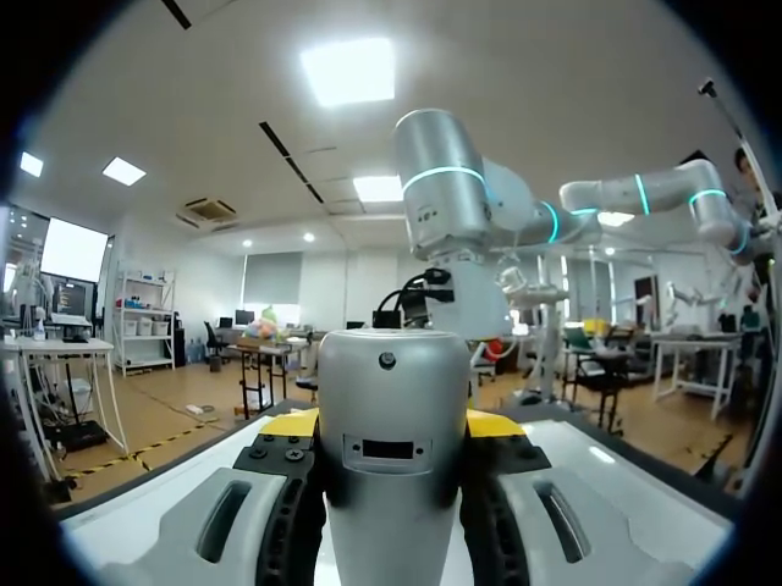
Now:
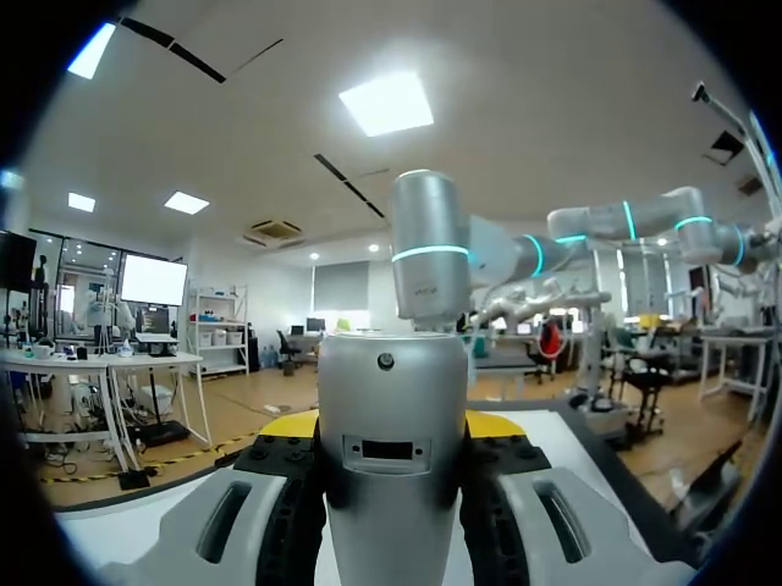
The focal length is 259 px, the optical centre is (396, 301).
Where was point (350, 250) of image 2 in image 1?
[284, 239]
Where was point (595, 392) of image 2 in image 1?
[549, 394]
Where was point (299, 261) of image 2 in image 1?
[232, 248]
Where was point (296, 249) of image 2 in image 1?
[229, 234]
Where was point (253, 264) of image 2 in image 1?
[185, 248]
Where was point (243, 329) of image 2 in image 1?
[170, 318]
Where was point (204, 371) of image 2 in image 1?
[129, 364]
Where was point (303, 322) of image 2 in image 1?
[232, 314]
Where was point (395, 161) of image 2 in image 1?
[343, 139]
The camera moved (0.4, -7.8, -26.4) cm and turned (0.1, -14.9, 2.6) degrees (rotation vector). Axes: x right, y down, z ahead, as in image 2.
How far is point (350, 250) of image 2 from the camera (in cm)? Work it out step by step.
Same point in image 1: (284, 239)
Lens distortion: too large to triangulate
Depth by eye ≈ 514.7 cm
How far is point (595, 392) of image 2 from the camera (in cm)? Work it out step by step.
Same point in image 1: (549, 394)
Lens distortion: too large to triangulate
Depth by eye ≈ 163.8 cm
